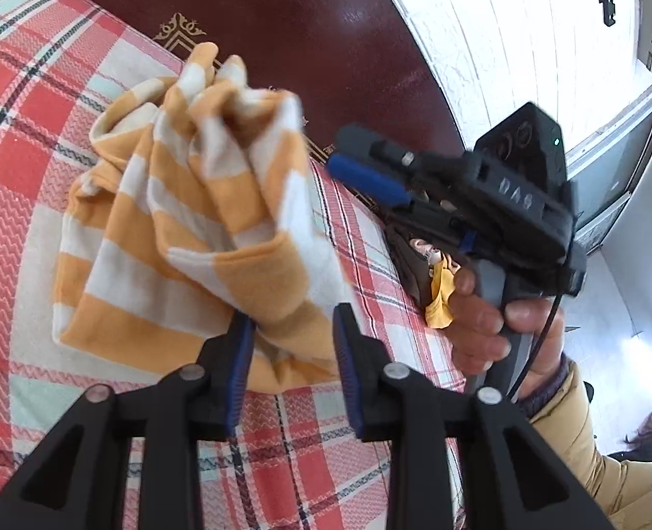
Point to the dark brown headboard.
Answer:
(255, 3)

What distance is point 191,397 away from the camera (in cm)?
6.8

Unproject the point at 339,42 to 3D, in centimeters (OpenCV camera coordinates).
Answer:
(2.4, -28.0, 32.9)

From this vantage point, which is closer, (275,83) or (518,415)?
(518,415)

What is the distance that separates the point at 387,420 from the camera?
0.225 ft

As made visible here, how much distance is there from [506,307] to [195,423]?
0.155 m

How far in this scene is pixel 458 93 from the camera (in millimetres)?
466

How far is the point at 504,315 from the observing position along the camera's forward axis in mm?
151

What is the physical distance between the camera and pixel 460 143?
573 mm

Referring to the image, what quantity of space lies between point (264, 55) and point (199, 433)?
38.7cm

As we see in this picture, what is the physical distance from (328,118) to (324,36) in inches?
5.12

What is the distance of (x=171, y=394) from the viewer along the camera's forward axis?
6.6 centimetres

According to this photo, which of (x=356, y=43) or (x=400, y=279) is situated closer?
(x=356, y=43)

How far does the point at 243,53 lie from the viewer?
0.302m

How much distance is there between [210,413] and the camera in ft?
0.216

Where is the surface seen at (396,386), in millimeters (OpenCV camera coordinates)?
(18, 31, 75)

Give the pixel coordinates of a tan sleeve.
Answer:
[584,445]

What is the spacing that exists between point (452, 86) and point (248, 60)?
348 mm
